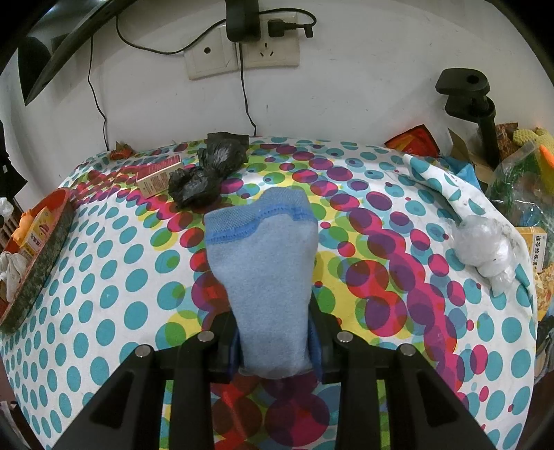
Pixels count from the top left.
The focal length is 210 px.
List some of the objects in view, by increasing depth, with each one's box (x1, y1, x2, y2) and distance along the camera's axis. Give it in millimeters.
black plastic bag: [169, 132, 249, 208]; 217 mm
small cardboard box: [136, 155, 183, 198]; 218 mm
red snack packet: [384, 124, 439, 158]; 241 mm
red snack packet: [109, 142, 135, 161]; 351 mm

